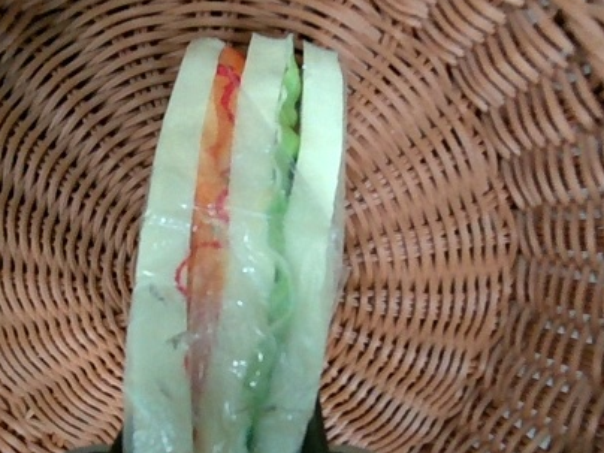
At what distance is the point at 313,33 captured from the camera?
7.57 inches

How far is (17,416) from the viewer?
0.775ft

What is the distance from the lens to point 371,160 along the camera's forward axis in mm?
200

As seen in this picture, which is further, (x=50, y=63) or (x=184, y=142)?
(x=50, y=63)

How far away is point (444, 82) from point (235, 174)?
0.302ft

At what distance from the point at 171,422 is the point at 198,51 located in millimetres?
101

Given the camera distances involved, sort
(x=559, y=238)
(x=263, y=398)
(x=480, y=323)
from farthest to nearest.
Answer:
(x=480, y=323) > (x=559, y=238) > (x=263, y=398)

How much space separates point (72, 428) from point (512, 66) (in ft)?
0.702

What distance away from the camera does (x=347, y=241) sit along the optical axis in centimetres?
20.8

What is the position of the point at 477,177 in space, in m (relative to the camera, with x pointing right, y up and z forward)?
(0.061, 0.017, 0.204)

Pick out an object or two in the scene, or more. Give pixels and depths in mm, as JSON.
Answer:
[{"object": "sandwich", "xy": [236, 316], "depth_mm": 133}]

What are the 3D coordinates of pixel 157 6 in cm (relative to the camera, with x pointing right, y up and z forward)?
(-4.9, 7.4, 19.4)

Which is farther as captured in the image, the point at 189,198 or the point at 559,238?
the point at 559,238

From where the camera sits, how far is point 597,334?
0.614 feet

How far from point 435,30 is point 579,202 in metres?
0.070

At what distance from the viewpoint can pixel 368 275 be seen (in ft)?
0.694

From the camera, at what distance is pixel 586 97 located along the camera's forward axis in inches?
6.42

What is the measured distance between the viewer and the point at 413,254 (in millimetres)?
210
